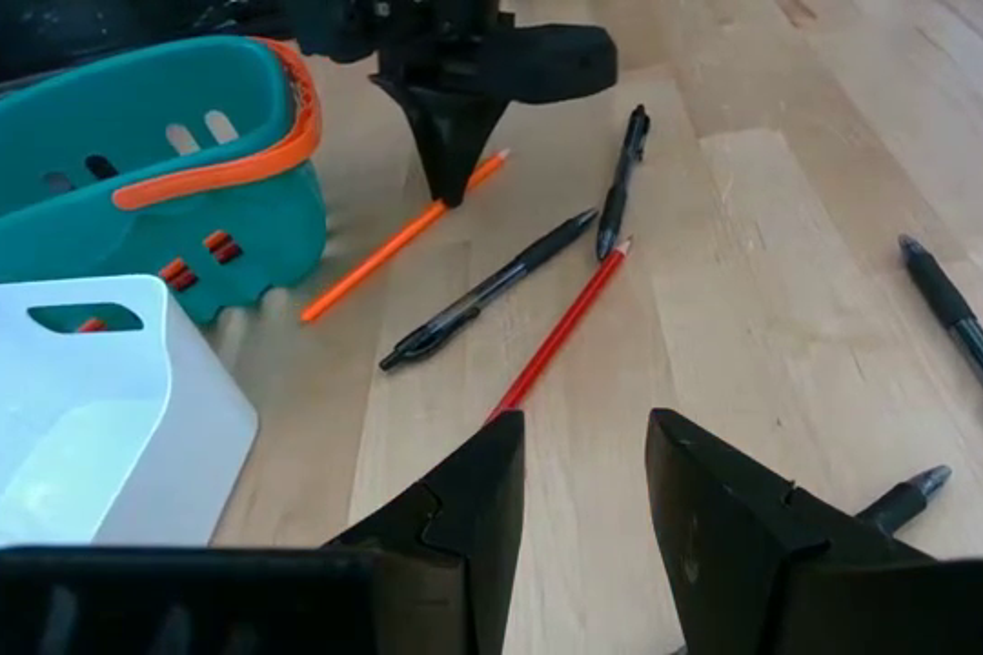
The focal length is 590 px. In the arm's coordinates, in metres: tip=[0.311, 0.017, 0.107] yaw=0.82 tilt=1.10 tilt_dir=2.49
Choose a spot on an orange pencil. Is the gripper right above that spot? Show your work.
Orange pencil: at (308, 310)
Where the gripper would land: (636, 628)
Gap right in the picture ≈ -0.160 m
Gap up in the picture ≈ 0.170 m
Picture right, in the arm's axes = (cos(yaw), sin(yaw)) = (cos(0.82), sin(0.82)) = (0.682, 0.731)
Picture up, in the arm's axes = (-sin(yaw), cos(yaw)) = (-0.731, 0.682)
Move = gap right × picture right + gap up × picture up = -0.160 × (0.682, 0.731) + 0.170 × (-0.731, 0.682) = (-0.233, -0.001) m
New position = tip + move = (0.311, 0.017) + (-0.233, -0.001) = (0.078, 0.016) m
Length of the move = √((-0.233)² + (-0.001)²) = 0.233 m
Lined up (within 0.02 m)? 0.233 ≥ 0.02, so no
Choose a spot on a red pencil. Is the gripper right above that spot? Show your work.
Red pencil: at (599, 279)
Where the gripper would land: (636, 628)
Gap right in the picture ≈ 0.002 m
Gap up in the picture ≈ 0.161 m
Picture right, in the arm's axes = (cos(yaw), sin(yaw)) = (cos(0.82), sin(0.82)) = (0.682, 0.731)
Picture up, in the arm's axes = (-sin(yaw), cos(yaw)) = (-0.731, 0.682)
Move = gap right × picture right + gap up × picture up = 0.002 × (0.682, 0.731) + 0.161 × (-0.731, 0.682) = (-0.116, 0.111) m
New position = tip + move = (0.311, 0.017) + (-0.116, 0.111) = (0.195, 0.128) m
Length of the move = √((-0.116)² + 0.111²) = 0.161 m
Lined up (within 0.02 m)? 0.161 ≥ 0.02, so no
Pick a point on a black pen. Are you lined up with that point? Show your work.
Black pen: at (434, 333)
Where the gripper would land: (636, 628)
Gap right in the picture ≈ -0.082 m
Gap up in the picture ≈ 0.137 m
Picture right, in the arm's axes = (cos(yaw), sin(yaw)) = (cos(0.82), sin(0.82)) = (0.682, 0.731)
Picture up, in the arm's axes = (-sin(yaw), cos(yaw)) = (-0.731, 0.682)
Move = gap right × picture right + gap up × picture up = -0.082 × (0.682, 0.731) + 0.137 × (-0.731, 0.682) = (-0.156, 0.033) m
New position = tip + move = (0.311, 0.017) + (-0.156, 0.033) = (0.155, 0.050) m
Length of the move = √((-0.156)² + 0.033²) = 0.159 m
Lined up (within 0.02 m)? 0.159 ≥ 0.02, so no
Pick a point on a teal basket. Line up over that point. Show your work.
Teal basket: at (208, 99)
Where the gripper would land: (636, 628)
Gap right in the picture ≈ -0.236 m
Gap up in the picture ≈ 0.313 m
Picture right, in the arm's axes = (cos(yaw), sin(yaw)) = (cos(0.82), sin(0.82)) = (0.682, 0.731)
Picture up, in the arm's axes = (-sin(yaw), cos(yaw)) = (-0.731, 0.682)
Move = gap right × picture right + gap up × picture up = -0.236 × (0.682, 0.731) + 0.313 × (-0.731, 0.682) = (-0.390, 0.041) m
New position = tip + move = (0.311, 0.017) + (-0.390, 0.041) = (-0.079, 0.058) m
Length of the move = √((-0.390)² + 0.041²) = 0.392 m
Already lined up (within 0.02 m)? 0.392 ≥ 0.02, so no
